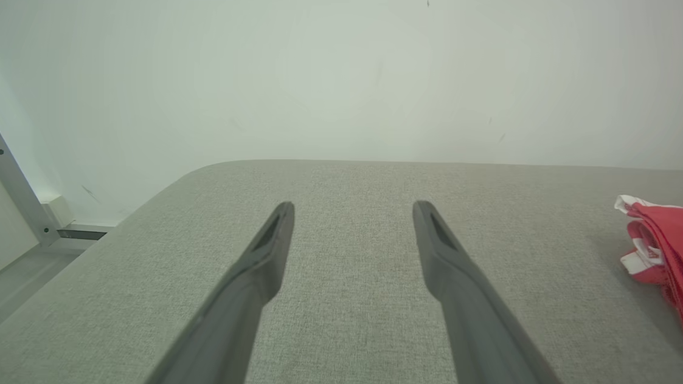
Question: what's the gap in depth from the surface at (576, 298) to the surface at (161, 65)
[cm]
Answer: 43.6 centimeters

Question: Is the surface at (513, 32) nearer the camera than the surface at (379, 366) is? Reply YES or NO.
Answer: NO

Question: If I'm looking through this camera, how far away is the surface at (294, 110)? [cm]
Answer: 66.6 centimeters

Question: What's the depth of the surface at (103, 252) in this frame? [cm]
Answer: 33.2 centimeters

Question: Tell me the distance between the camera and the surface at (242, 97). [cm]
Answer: 66.8 centimeters

